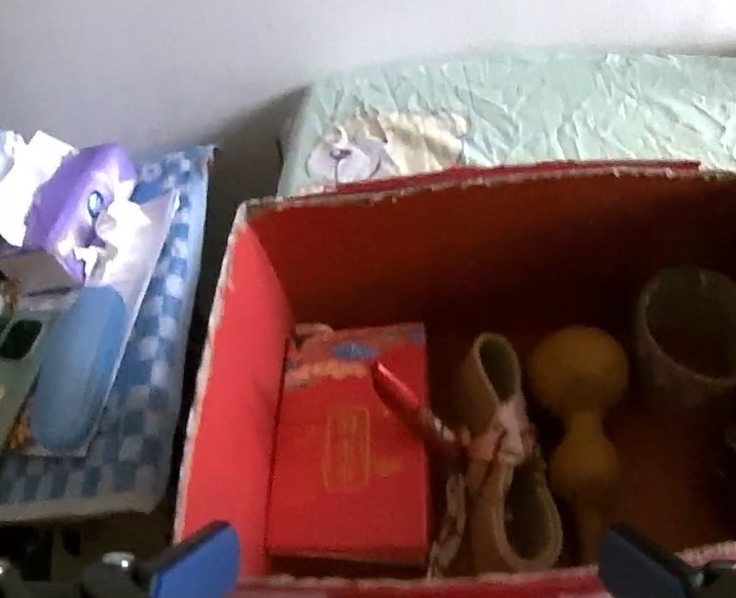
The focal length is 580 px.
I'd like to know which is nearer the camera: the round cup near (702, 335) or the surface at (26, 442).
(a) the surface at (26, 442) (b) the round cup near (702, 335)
b

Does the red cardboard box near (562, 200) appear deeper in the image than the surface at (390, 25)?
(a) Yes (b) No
b

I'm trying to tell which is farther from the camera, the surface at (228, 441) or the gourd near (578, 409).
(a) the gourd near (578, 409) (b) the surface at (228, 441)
a

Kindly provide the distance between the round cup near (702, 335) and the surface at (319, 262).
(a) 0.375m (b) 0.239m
b

